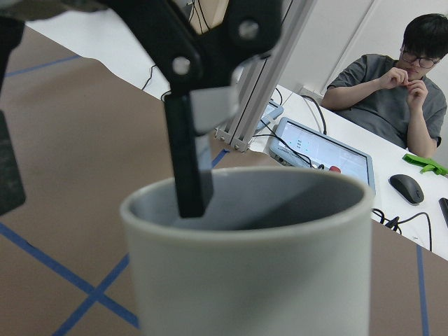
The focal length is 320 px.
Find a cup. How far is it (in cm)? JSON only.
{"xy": [273, 262], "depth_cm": 8.8}
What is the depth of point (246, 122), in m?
0.602
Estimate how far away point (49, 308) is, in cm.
32.0
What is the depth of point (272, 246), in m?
0.087
